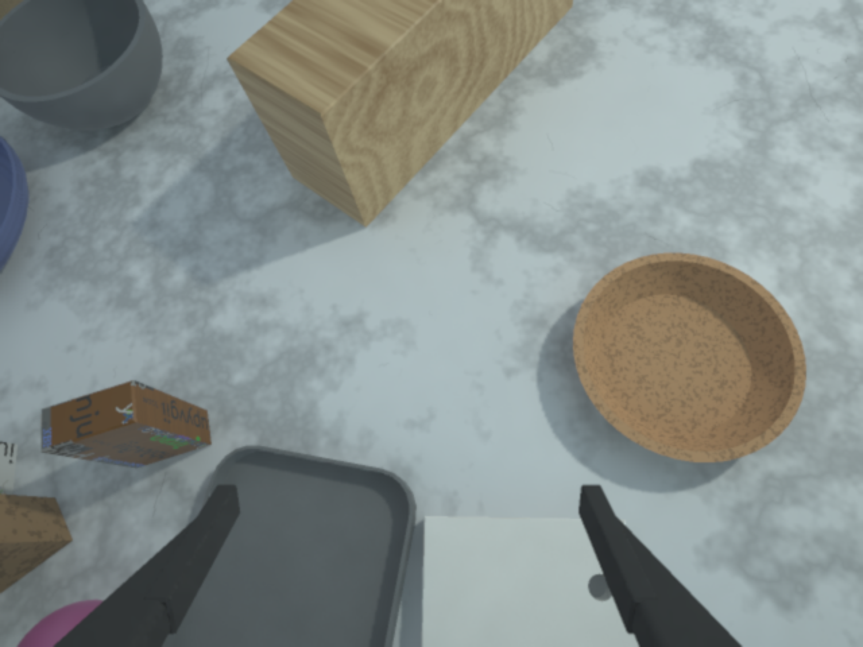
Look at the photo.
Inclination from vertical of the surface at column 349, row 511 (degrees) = 90
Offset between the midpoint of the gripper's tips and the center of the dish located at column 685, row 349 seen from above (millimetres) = 121
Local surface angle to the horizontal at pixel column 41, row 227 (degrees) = 0
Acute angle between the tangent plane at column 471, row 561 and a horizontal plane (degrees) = 0
